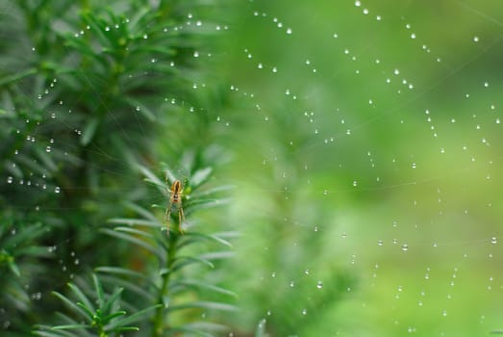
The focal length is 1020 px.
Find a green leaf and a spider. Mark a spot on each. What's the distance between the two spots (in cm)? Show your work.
Green leaf: pixel (204, 306), depth ≈ 33.8 cm
Spider: pixel (175, 200), depth ≈ 33.4 cm
Offset in the image plane ≈ 3.6 cm
Depth offset = 33.8 - 33.4 = 0.4 cm
Total distance = √(offset in the image plane² + depth offset²) = √(3.6² + 0.4²) = 3.6 cm
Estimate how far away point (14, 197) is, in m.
0.36
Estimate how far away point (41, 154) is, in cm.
35.3
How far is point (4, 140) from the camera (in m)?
0.35
